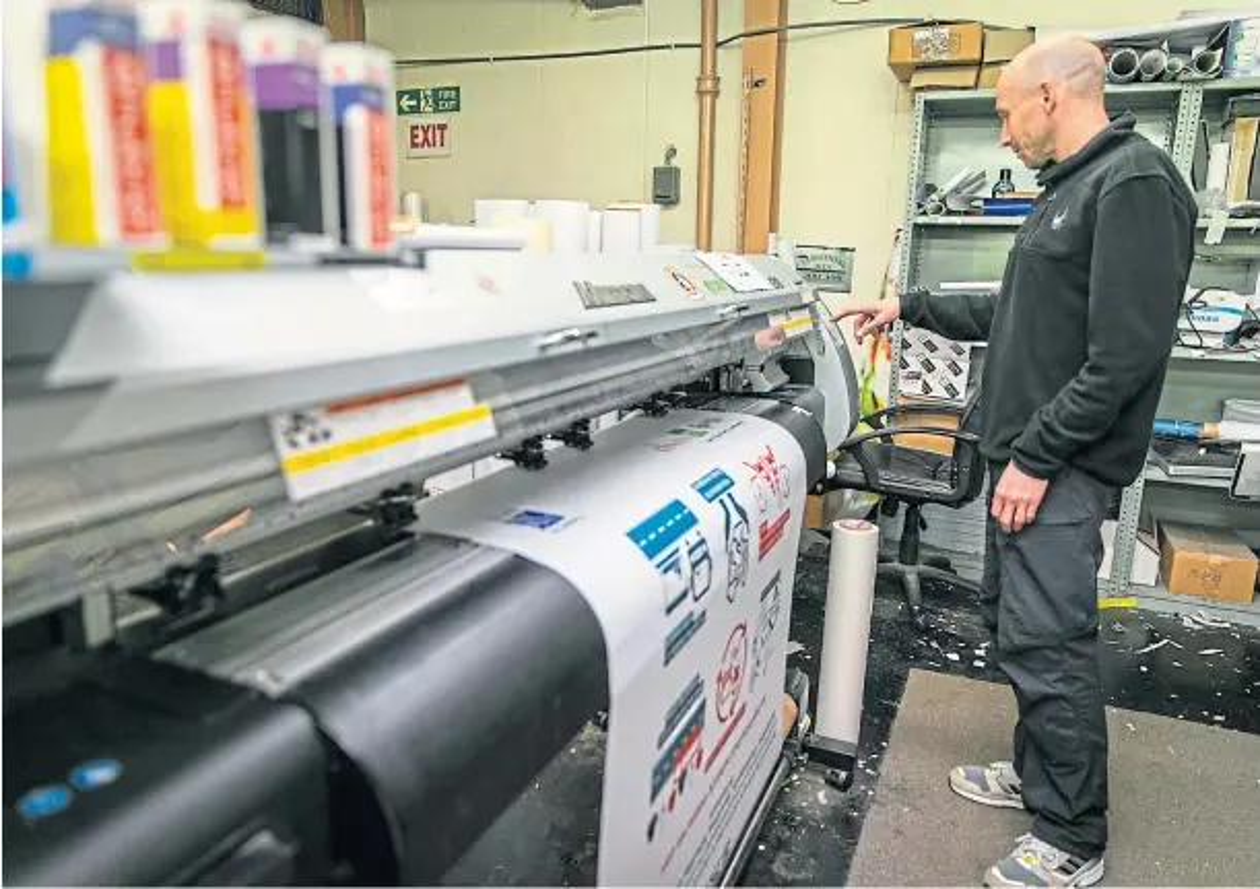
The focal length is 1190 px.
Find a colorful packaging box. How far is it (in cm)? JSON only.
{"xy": [293, 133], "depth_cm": 145.3}
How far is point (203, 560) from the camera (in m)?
1.559
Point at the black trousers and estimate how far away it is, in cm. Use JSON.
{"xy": [1054, 654], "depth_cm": 249.5}
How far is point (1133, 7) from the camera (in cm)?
401.8
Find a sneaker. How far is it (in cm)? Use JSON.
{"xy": [988, 784], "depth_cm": 286.0}
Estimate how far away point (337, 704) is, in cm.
148.8
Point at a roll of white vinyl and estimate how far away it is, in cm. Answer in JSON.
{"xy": [846, 630], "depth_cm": 277.7}
